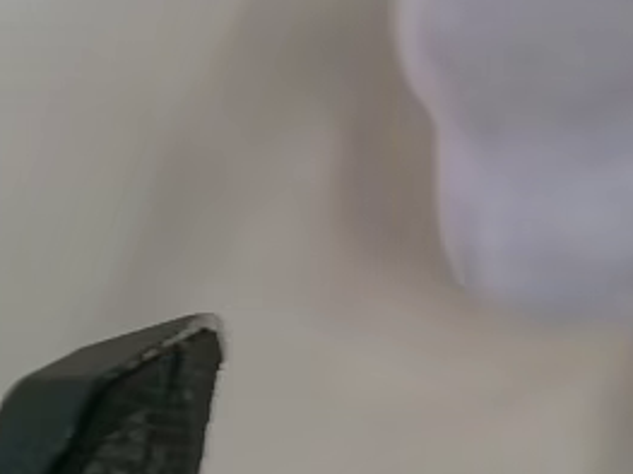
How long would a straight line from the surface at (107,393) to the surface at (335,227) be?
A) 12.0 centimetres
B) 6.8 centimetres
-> B
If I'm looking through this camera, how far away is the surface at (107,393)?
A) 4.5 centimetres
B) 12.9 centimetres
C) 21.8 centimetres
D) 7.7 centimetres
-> D
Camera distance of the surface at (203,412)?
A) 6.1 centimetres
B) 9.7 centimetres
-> B
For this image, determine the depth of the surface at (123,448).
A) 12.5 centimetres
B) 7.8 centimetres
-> B
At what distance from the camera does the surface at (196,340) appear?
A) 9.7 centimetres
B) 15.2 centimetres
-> A
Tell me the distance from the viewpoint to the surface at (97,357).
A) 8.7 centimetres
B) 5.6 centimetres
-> A
